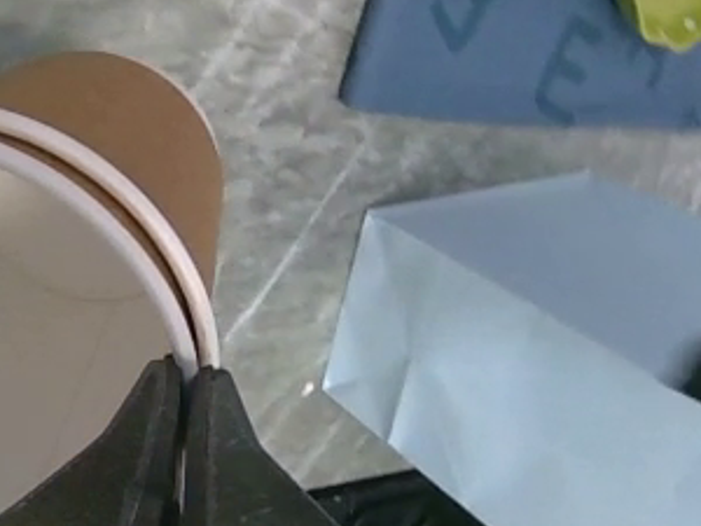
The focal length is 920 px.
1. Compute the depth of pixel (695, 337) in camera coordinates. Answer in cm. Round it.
About 42 centimeters.
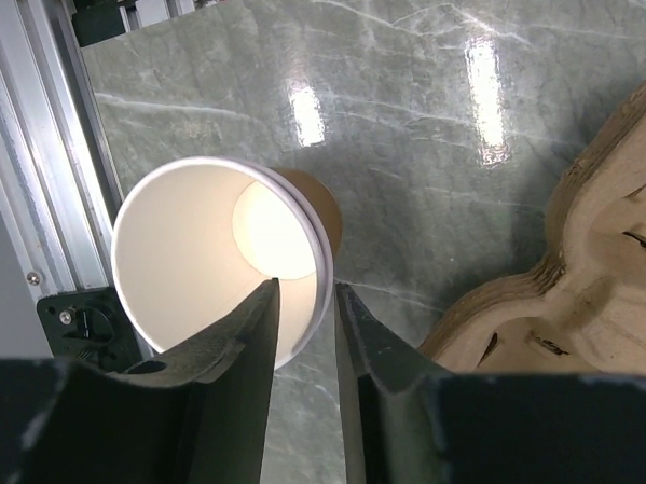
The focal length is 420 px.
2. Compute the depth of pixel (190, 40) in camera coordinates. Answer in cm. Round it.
About 25 centimeters.
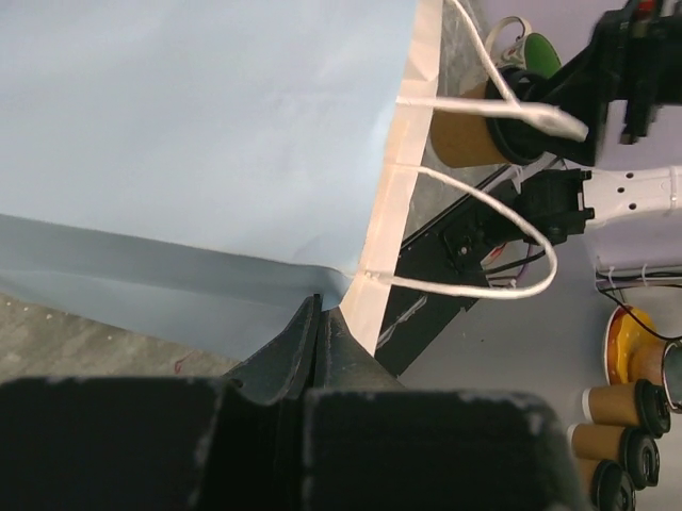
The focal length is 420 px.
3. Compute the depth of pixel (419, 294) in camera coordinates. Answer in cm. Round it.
About 52 centimeters.
